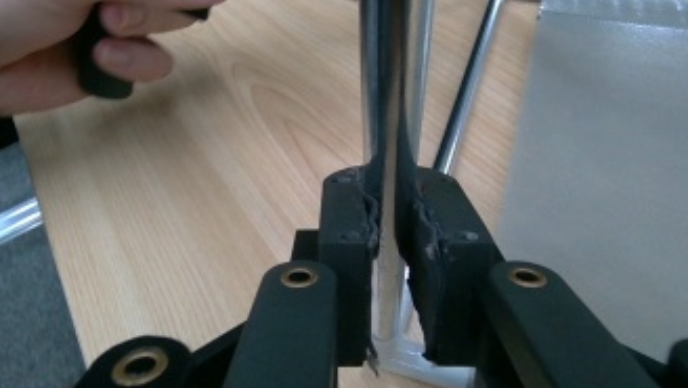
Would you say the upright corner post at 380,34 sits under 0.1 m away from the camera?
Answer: yes
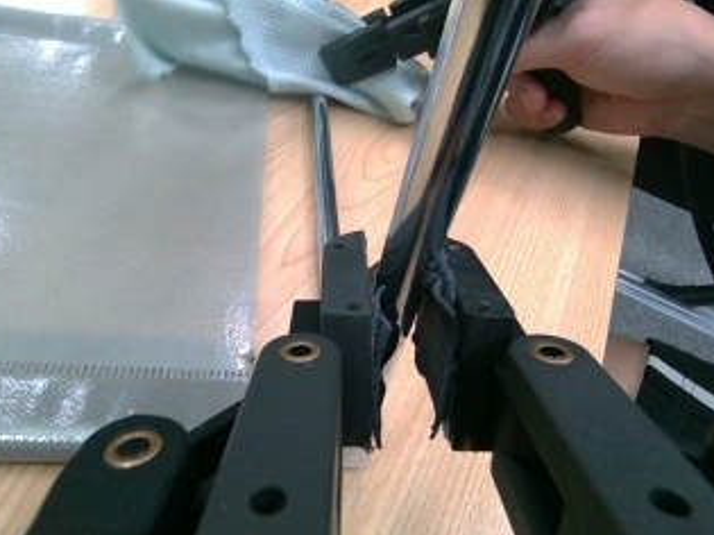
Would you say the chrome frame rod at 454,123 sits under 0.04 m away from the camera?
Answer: no
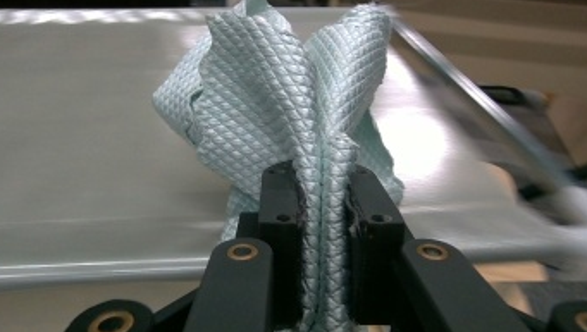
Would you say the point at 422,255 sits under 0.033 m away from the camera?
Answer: no
